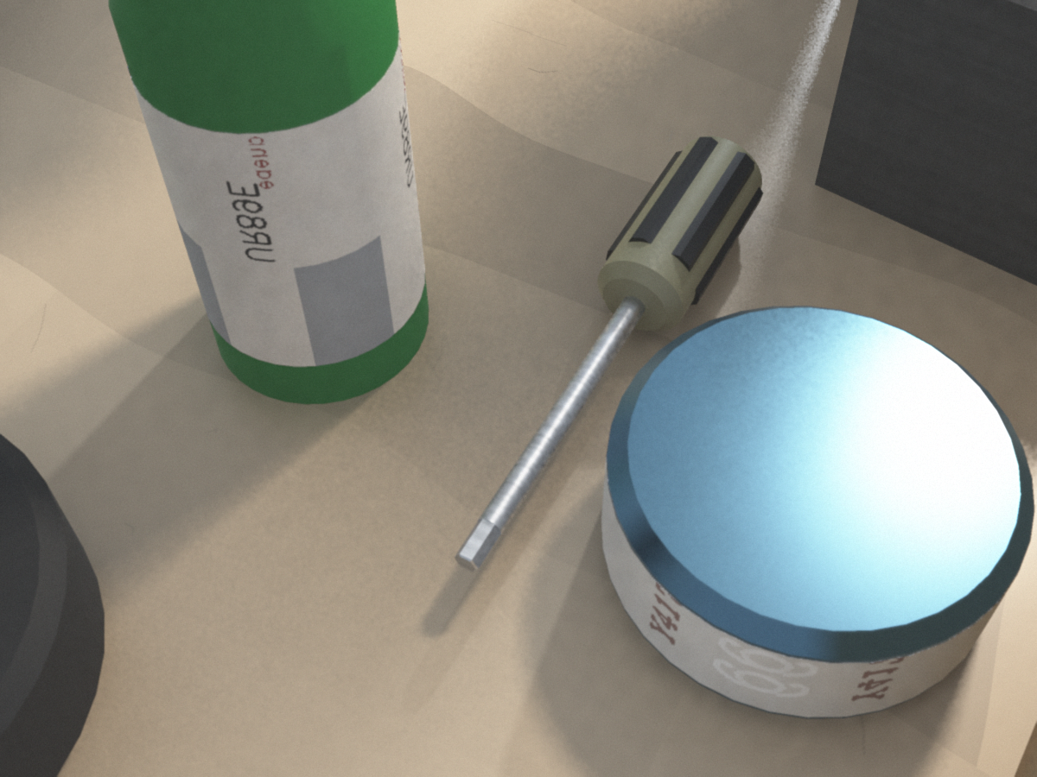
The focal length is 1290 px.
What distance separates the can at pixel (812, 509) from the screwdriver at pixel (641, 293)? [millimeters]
Roughly 78 millimeters.

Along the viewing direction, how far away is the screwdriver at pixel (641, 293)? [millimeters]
Roughly 306 millimeters.

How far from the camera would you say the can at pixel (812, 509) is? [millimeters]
Roughly 249 millimeters.

